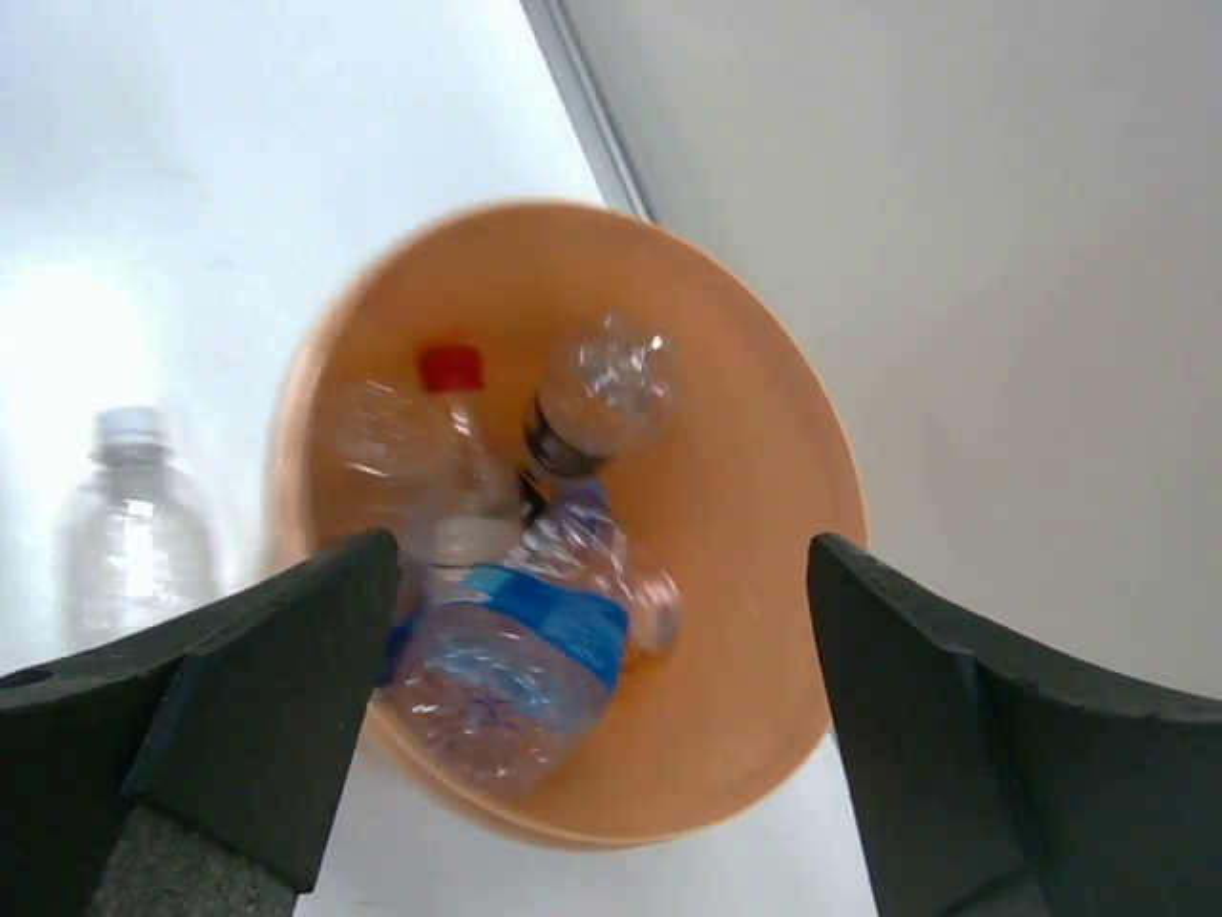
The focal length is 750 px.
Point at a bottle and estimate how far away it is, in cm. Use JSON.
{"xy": [138, 553], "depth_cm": 38.7}
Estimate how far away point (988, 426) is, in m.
0.481
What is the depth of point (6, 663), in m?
0.347
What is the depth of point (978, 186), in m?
0.449
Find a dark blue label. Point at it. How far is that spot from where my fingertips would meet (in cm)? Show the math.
Where the fingertips would meet: pixel (598, 549), depth: about 14.9 cm
Dark blue label: pixel (583, 625), depth: about 31.4 cm
Forward = object depth - fingertip depth = 31.4 - 14.9 = 16.5 cm
Right of the fingertips: about -1.3 cm
Down from the fingertips: about 5.3 cm
Straight-line distance = sqrt(forward^2 + right^2 + down^2) = sqrt(16.5^2 + (-1.3)^2 + 5.3^2) = 17.4 cm
